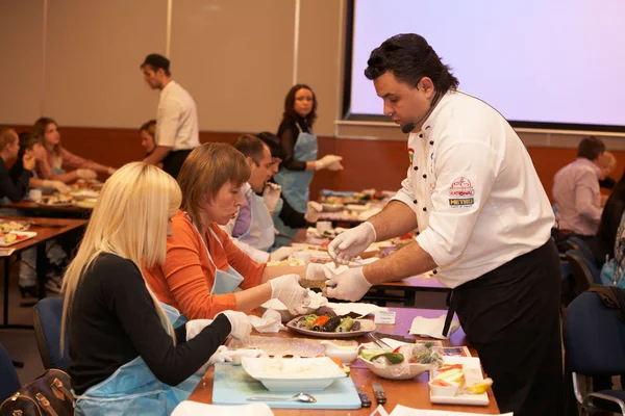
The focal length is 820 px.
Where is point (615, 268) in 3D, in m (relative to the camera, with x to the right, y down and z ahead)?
(1.55, 0.31, 4.19)

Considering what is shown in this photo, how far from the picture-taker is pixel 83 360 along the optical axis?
2.03 metres

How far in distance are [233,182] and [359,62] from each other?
19.0 ft

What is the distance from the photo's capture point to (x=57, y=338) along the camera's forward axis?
7.75 ft

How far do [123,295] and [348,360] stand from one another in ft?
1.99

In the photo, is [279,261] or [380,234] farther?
[279,261]

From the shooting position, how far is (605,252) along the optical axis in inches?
220

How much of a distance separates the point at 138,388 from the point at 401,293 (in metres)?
4.29

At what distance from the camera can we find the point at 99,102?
8.52 metres

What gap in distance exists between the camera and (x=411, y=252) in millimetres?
2459

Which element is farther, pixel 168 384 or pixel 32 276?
pixel 32 276

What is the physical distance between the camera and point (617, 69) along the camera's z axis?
8.07m

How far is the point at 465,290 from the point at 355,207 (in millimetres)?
3624

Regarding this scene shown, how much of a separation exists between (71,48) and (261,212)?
199 inches

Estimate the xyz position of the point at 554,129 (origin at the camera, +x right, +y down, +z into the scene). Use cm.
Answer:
(239, -78, 806)

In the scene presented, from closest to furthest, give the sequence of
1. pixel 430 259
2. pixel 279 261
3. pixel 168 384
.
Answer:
1. pixel 168 384
2. pixel 430 259
3. pixel 279 261

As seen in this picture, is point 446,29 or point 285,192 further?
point 446,29

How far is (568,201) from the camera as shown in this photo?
659 cm

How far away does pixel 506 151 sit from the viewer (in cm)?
244

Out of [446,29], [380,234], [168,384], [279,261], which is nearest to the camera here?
[168,384]

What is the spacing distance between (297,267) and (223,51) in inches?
220

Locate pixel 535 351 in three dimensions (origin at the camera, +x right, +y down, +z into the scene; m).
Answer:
(0.69, 0.44, 2.52)

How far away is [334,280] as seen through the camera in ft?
8.54
